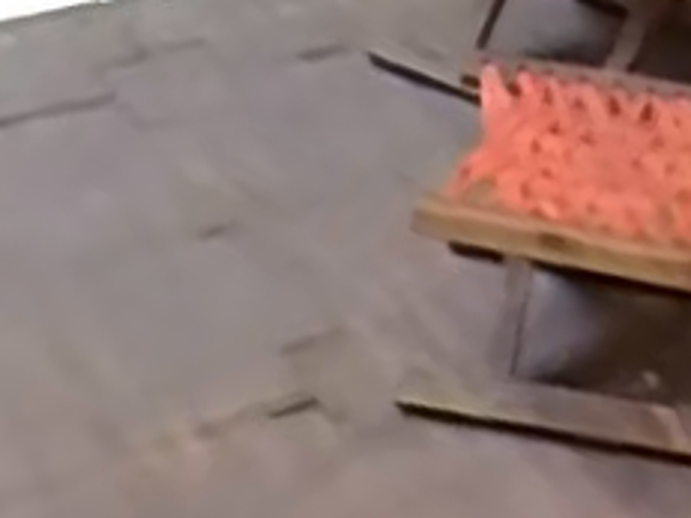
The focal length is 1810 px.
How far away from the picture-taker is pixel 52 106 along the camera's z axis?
1608mm

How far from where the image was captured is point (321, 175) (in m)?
1.557

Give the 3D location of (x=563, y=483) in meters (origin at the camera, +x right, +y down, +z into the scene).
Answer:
(0.156, 0.161, 1.299)

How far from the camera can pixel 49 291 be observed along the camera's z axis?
4.729ft

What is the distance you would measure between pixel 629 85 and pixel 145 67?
1.623 feet

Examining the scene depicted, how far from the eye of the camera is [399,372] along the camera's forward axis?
4.455 ft

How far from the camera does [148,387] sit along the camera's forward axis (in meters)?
1.363

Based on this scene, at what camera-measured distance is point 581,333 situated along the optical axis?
144.4 cm

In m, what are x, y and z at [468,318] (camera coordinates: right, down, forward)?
(0.095, 0.047, 1.409)

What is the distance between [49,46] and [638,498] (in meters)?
0.724

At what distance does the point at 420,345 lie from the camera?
138.0 centimetres

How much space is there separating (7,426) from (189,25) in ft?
1.862

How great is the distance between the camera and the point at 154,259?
1468 mm

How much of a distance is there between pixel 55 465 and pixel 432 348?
0.287 meters

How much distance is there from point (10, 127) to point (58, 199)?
10.2 cm

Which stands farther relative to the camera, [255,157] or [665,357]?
[255,157]

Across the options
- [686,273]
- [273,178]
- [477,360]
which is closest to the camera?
[686,273]

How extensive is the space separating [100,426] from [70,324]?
0.396 ft

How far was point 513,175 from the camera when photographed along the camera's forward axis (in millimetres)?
1259

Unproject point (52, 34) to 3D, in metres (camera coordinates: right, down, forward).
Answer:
(-0.271, -0.210, 1.718)

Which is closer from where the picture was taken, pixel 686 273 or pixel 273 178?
pixel 686 273

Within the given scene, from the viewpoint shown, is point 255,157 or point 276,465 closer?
point 276,465

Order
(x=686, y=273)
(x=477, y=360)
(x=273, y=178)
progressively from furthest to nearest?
(x=273, y=178), (x=477, y=360), (x=686, y=273)
